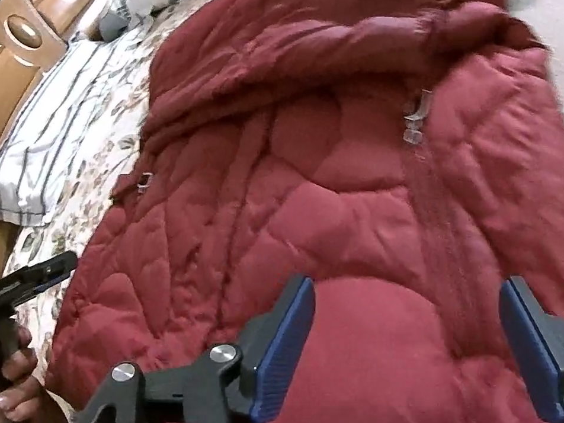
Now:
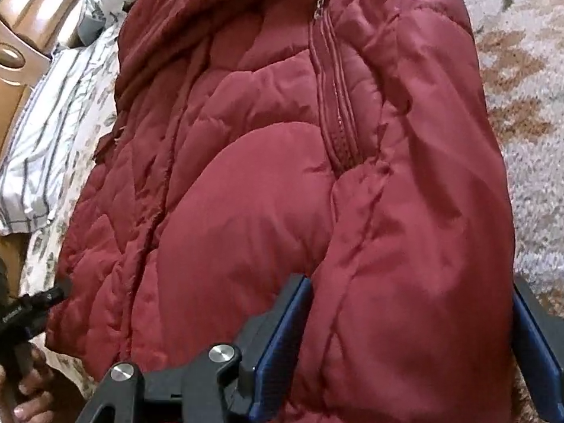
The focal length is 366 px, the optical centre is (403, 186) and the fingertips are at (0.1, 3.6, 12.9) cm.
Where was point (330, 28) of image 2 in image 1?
[434, 169]
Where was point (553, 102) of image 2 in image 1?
out of view
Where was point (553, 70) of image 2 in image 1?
out of view
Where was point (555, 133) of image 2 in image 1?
out of view
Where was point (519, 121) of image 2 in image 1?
out of view
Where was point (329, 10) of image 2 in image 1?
[430, 142]
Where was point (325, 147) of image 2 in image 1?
[442, 330]
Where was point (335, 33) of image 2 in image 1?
[441, 179]
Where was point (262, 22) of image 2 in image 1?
[340, 120]
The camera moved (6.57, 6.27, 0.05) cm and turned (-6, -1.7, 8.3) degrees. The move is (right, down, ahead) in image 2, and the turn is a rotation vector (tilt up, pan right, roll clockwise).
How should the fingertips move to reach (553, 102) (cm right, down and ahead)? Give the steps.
Same point in image 1: out of view, so can't triangulate
Depth by eye ≈ 14.5 cm
Right of the camera ≈ 6.4 cm
Down from the camera ≈ -3.6 cm
From the fingertips = (right, down, depth) − fingertips = (6.4, -3.6, 14.5) − (0.1, 3.6, 12.9) = (6.3, -7.2, 1.6) cm
If I closed now, would that point be between the fingertips? no
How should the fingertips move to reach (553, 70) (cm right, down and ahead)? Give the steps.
Same point in image 1: out of view, so can't triangulate
Depth by eye ≈ 15.2 cm
Right of the camera ≈ 6.9 cm
Down from the camera ≈ -5.3 cm
From the fingertips = (right, down, depth) − fingertips = (6.9, -5.3, 15.2) − (0.1, 3.6, 12.9) = (6.8, -8.9, 2.3) cm
If I closed now, would that point be between the fingertips? no
